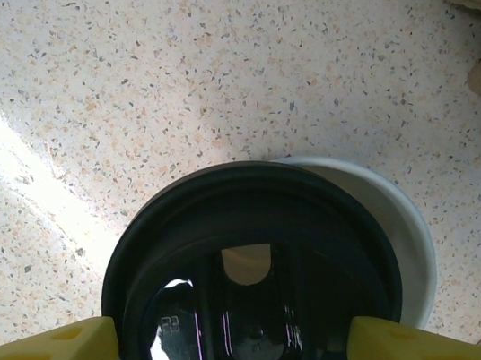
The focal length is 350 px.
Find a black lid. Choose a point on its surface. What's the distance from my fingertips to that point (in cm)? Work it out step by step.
Where the fingertips would meet: at (231, 333), depth ≈ 9.3 cm
Black lid: at (252, 280), depth ≈ 9.4 cm
Forward = object depth − fingertip depth = 9.4 − 9.3 = 0.1 cm
Right of the fingertips ≈ 0.6 cm
Down from the fingertips ≈ -1.4 cm
Distance = √(forward² + right² + down²) = √(0.1² + 0.6² + (-1.4)²) = 1.5 cm
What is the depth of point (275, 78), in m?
0.202
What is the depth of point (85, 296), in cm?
22.6
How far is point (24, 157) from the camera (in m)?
0.205
